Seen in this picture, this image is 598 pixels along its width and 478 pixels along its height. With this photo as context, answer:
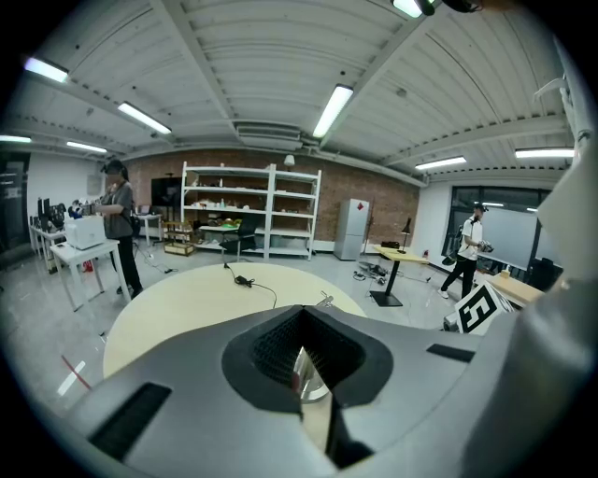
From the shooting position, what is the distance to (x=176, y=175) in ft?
8.917

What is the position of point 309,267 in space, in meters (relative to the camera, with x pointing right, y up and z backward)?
(0.181, -0.592, -2.748)

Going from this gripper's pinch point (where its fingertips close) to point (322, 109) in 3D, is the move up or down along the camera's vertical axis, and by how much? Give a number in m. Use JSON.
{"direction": "up", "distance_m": 2.132}

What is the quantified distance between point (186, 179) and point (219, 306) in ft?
10.913

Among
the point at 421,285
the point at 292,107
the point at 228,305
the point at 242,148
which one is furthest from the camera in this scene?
the point at 242,148

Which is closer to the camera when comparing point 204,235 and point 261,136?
point 261,136

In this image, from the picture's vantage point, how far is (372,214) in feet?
12.410

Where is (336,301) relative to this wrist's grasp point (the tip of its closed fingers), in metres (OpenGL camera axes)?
(0.158, -0.238, -0.495)

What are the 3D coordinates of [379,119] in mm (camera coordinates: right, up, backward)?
(1313, 1973, -1745)

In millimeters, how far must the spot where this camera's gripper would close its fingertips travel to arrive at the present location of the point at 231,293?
590

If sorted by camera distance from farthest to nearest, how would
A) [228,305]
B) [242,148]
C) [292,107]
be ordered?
[242,148], [292,107], [228,305]

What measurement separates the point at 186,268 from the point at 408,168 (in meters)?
5.978

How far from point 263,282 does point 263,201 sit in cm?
275.7

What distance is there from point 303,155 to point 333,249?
2570 millimetres

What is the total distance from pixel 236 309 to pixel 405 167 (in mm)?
5058

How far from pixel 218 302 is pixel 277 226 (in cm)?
298.0

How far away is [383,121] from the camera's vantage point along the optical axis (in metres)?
1.785

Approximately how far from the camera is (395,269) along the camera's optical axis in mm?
1701

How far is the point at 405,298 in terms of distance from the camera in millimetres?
1827

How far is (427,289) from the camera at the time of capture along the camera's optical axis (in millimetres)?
2071

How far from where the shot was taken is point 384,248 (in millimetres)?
1892

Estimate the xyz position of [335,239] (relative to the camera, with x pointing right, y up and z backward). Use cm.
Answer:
(94.3, -4.9, -370.3)

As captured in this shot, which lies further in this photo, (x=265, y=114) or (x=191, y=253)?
(x=191, y=253)

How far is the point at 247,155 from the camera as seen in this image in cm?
297.6

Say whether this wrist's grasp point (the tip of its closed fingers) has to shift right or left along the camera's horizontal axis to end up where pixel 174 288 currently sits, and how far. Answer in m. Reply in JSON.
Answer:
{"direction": "left", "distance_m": 0.590}

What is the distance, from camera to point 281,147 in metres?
2.924

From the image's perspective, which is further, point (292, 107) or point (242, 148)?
point (242, 148)
